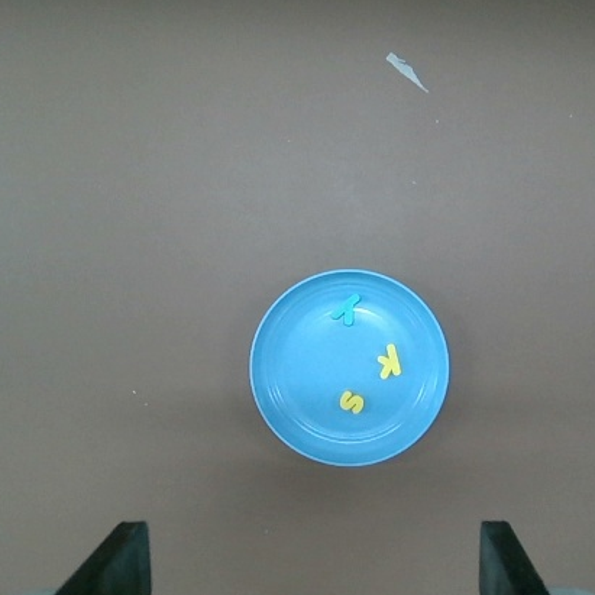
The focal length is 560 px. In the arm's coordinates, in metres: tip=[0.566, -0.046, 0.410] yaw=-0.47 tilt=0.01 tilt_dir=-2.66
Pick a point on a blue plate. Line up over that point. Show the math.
Blue plate: at (349, 351)
Going straight down, the gripper lands at: (345, 342)
Gap right in the picture ≈ 0.003 m
Gap up in the picture ≈ -0.008 m
Picture right, in the arm's axes = (cos(yaw), sin(yaw)) = (cos(-0.47), sin(-0.47)) = (0.892, -0.453)
Picture up, in the arm's axes = (-sin(yaw), cos(yaw)) = (0.453, 0.892)
Move = gap right * picture right + gap up * picture up = 0.003 * (0.892, -0.453) + (-0.008) * (0.453, 0.892) = (-0.001, -0.008) m
Target = tip + move = (0.566, -0.046) + (-0.001, -0.008) = (0.565, -0.054) m
Length of the move = sqrt((-0.001)^2 + (-0.008)^2) = 0.008 m
Lined up before moving (within 0.02 m)? 0.008 < 0.02, so yes
